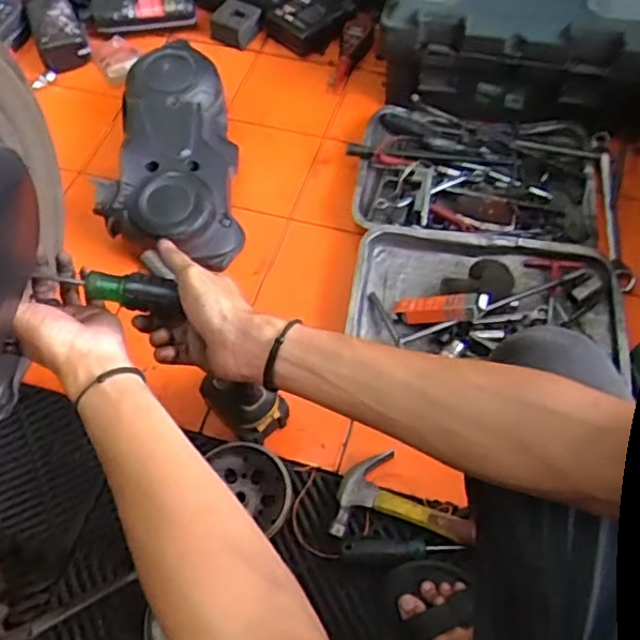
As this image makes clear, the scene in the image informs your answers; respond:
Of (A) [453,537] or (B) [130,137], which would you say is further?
(B) [130,137]

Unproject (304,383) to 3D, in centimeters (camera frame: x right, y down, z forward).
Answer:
(-1.1, 4.6, 46.1)

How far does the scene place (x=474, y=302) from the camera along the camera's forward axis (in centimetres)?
89.6

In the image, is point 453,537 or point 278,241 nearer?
point 453,537

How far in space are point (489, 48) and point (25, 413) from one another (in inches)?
34.78

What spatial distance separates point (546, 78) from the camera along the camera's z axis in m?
1.008

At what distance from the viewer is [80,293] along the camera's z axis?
0.579 meters

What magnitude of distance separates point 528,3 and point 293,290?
0.586m

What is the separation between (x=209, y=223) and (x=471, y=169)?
1.434 feet

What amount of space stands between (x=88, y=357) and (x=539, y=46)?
0.825m

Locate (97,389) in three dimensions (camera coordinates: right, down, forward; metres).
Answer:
(-0.161, 0.050, 0.466)

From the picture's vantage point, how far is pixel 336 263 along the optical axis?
1.022m

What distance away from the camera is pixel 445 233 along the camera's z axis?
976 mm

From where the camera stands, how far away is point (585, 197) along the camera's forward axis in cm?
102.0

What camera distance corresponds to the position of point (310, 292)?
103.4 centimetres

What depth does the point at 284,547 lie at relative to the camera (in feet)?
2.696

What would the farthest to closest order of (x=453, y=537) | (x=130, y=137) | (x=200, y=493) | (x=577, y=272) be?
(x=130, y=137)
(x=577, y=272)
(x=453, y=537)
(x=200, y=493)

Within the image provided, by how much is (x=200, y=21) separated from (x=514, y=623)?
117.6 centimetres

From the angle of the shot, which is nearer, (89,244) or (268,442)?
(268,442)

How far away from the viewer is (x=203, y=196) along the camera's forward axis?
3.217ft

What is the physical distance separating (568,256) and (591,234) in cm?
6.5

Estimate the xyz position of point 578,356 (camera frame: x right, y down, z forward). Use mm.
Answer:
(188, 27, 467)

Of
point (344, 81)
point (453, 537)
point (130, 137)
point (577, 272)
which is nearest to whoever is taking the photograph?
point (453, 537)
